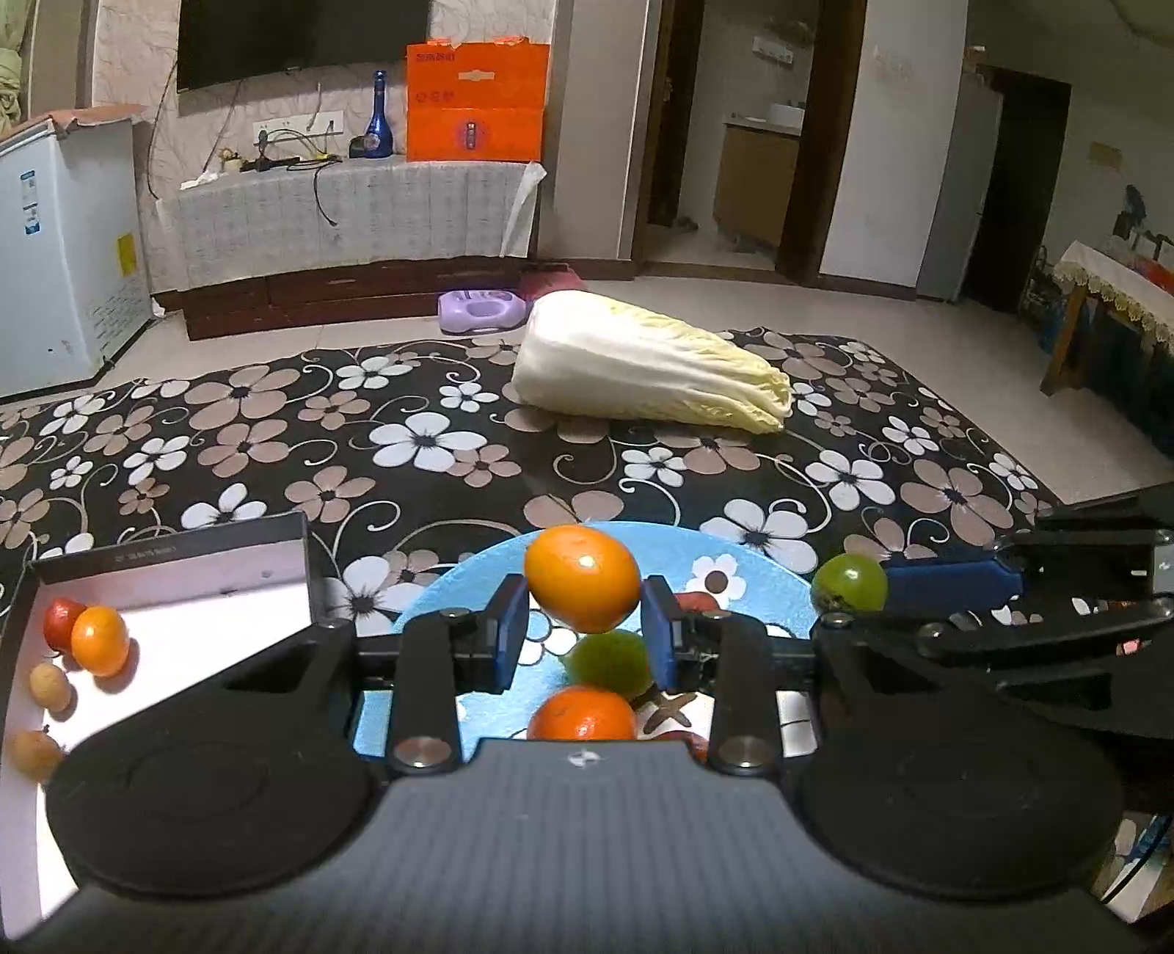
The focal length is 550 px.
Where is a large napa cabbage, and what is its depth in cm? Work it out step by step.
Pixel: (646, 368)
Endpoints: (649, 417), (660, 314)
Size in pixels = sqrt((660 - 649)**2 + (417 - 314)**2) = 104 px
Real size ~ 7.4 cm
Depth = focal length * real size / size in pixels = 550 * 7.4 / 104 = 39.1 cm
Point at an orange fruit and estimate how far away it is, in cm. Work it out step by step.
Pixel: (584, 578)
Endpoints: (531, 543), (633, 610)
Size in pixels = sqrt((633 - 531)**2 + (610 - 543)**2) = 122 px
Real size ~ 3.6 cm
Depth = focal length * real size / size in pixels = 550 * 3.6 / 122 = 16.2 cm
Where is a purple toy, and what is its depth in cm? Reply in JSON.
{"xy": [481, 310], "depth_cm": 158.7}
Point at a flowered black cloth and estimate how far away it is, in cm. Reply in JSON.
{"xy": [294, 441], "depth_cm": 34.5}
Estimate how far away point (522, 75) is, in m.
1.28
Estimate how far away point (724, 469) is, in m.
0.36
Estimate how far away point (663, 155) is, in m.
2.96
